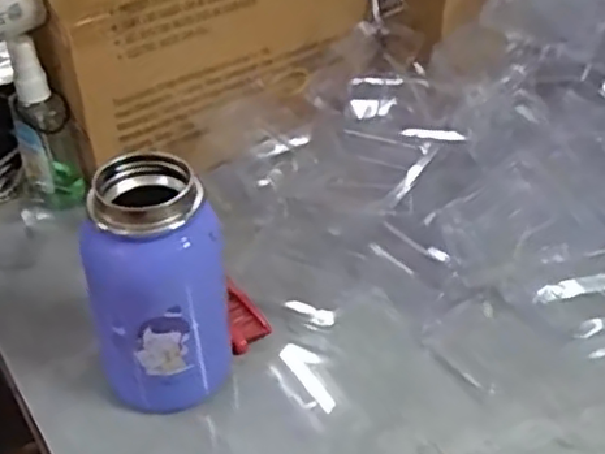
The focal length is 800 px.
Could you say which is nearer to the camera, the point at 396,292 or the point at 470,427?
the point at 470,427

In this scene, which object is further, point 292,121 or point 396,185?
point 292,121

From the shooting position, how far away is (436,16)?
0.680 m

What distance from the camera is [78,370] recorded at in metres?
0.505

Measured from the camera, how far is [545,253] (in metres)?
0.560

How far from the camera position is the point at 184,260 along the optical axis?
1.358ft

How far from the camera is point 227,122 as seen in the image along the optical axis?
666 millimetres

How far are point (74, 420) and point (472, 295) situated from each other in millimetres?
264

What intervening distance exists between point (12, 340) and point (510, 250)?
34.6 cm

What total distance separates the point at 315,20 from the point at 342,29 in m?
0.029

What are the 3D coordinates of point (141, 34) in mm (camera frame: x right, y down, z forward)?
(-117, -140, 585)

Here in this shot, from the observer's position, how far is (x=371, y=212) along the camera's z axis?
57.7 cm

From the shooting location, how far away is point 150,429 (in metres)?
0.470

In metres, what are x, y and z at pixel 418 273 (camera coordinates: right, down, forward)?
(0.079, 0.032, 0.547)

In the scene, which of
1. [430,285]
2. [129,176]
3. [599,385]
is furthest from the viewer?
[430,285]

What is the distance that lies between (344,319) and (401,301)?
0.041 m

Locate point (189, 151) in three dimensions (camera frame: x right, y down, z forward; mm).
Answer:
(-91, -61, 649)

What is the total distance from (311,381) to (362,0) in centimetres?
34.7

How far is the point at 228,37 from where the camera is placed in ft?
2.084

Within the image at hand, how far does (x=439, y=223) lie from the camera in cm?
56.2

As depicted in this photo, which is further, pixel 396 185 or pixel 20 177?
pixel 20 177

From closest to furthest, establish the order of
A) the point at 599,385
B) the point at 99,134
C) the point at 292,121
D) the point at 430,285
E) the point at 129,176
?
the point at 129,176
the point at 599,385
the point at 430,285
the point at 99,134
the point at 292,121

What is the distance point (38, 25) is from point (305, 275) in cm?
25.7
